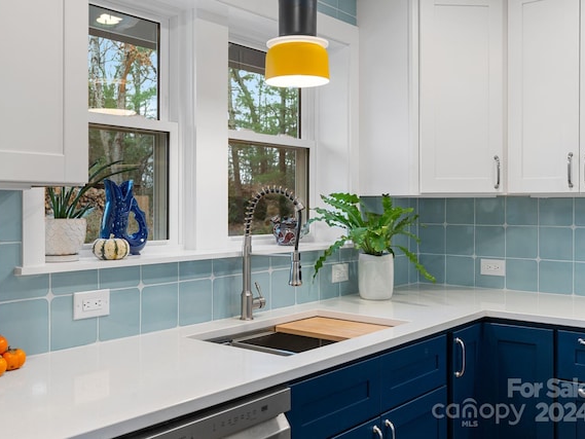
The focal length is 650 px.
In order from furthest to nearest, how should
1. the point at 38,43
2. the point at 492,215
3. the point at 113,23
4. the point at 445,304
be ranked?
1. the point at 492,215
2. the point at 445,304
3. the point at 113,23
4. the point at 38,43

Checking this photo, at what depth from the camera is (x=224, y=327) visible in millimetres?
2337

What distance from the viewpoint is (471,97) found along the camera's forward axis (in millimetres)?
3083

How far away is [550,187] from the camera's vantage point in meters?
2.96

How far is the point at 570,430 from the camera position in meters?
2.57

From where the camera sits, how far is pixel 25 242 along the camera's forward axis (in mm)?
1886

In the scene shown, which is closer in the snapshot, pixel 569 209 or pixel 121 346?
pixel 121 346

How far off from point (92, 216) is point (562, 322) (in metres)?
1.85

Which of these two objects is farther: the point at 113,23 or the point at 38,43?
the point at 113,23

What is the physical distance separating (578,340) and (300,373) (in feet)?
4.33

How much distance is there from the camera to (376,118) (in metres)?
3.20

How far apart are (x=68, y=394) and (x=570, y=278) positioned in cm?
254

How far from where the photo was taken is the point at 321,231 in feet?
10.6

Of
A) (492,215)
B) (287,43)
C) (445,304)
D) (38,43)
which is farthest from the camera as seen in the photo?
(492,215)

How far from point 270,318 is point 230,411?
0.97m

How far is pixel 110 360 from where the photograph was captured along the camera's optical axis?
187 centimetres

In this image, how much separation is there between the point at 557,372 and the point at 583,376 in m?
0.10

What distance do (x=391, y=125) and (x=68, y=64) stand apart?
1820mm

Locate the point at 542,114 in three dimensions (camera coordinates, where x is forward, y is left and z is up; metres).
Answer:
(2.98, -1.15, 0.48)

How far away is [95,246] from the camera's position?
2.15m

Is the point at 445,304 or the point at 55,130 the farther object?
the point at 445,304

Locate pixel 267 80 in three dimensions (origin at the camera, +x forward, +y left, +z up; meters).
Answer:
(2.06, 0.08, 0.44)

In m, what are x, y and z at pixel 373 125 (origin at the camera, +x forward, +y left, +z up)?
(3.21, -0.40, 0.46)
